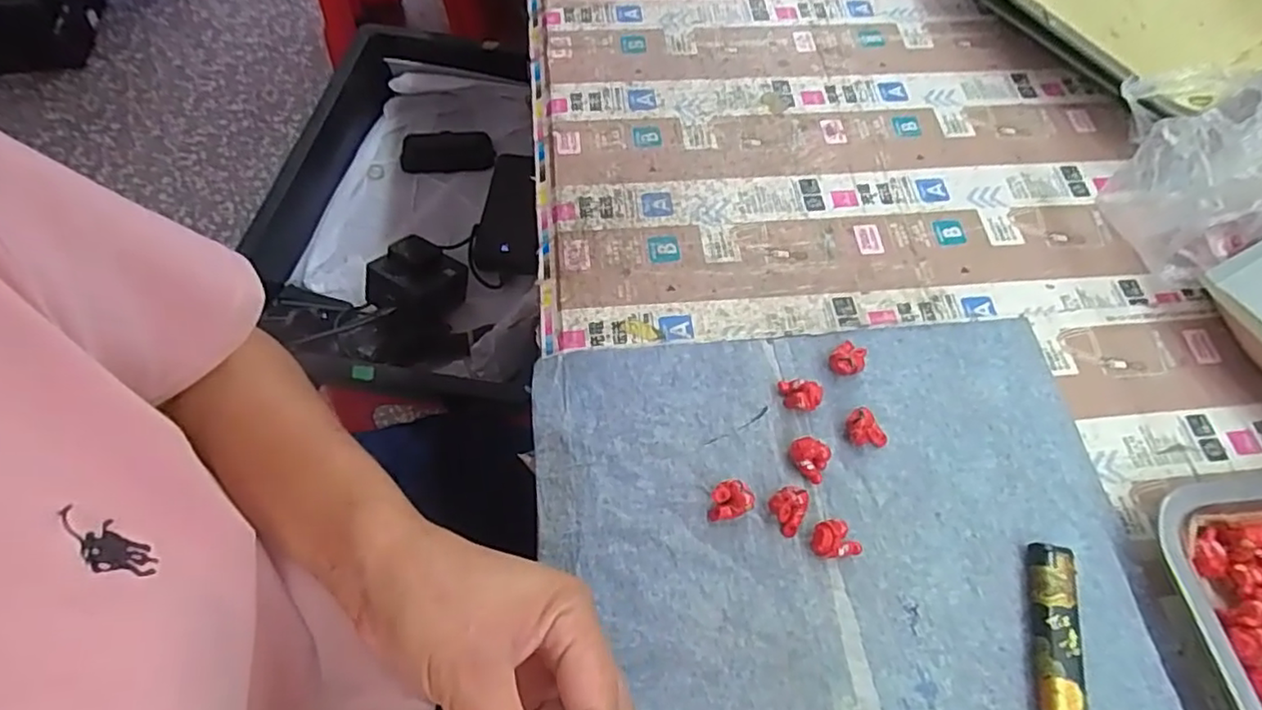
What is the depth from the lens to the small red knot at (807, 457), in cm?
33.8
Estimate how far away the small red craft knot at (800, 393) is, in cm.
35.4
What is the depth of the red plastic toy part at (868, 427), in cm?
34.4
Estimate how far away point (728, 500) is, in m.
0.319
